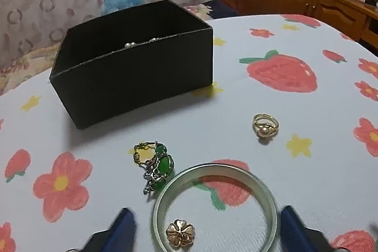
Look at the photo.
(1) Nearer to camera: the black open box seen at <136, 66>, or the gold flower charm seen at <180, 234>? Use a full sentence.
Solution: Of the two, the black open box seen at <136, 66> and the gold flower charm seen at <180, 234>, the one nearest the camera is the gold flower charm.
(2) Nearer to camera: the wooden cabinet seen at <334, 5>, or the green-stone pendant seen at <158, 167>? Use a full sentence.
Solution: Of the two, the wooden cabinet seen at <334, 5> and the green-stone pendant seen at <158, 167>, the one nearest the camera is the green-stone pendant.
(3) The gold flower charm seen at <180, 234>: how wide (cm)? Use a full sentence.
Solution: The gold flower charm seen at <180, 234> has a width of 1.6 cm.
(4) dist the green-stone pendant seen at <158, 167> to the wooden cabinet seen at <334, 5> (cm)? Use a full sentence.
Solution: The distance of the green-stone pendant seen at <158, 167> from the wooden cabinet seen at <334, 5> is about 140.4 cm.
